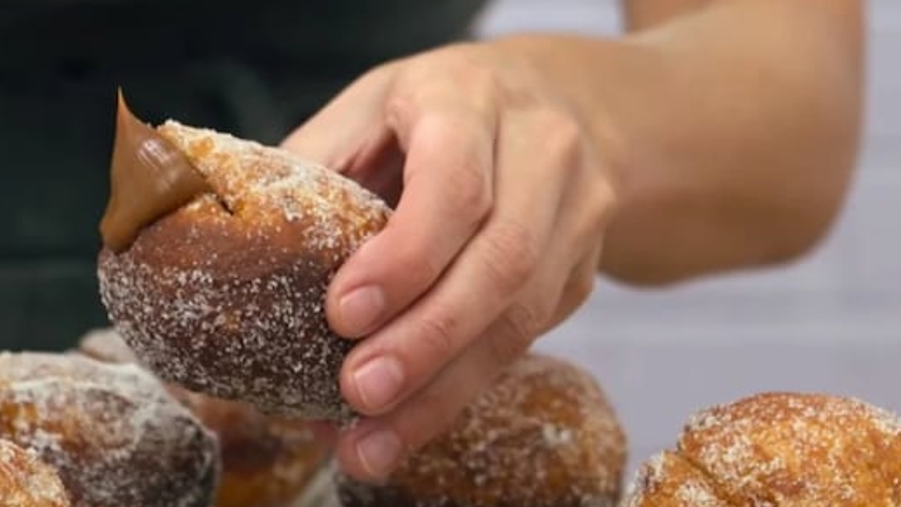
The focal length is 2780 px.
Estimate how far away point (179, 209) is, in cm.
72.9
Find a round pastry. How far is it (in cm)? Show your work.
Position in the image: (230, 263)
Edge pixels: (122, 103), (330, 415)
Size in the image = √((330 − 122)² + (415 − 103)²) = 375 px
Real size ≈ 9.8 cm
Depth = focal length × real size / size in the image = 2780 × 9.8 / 375 = 72.7 cm
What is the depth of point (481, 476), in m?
0.820
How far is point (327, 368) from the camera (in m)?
0.732
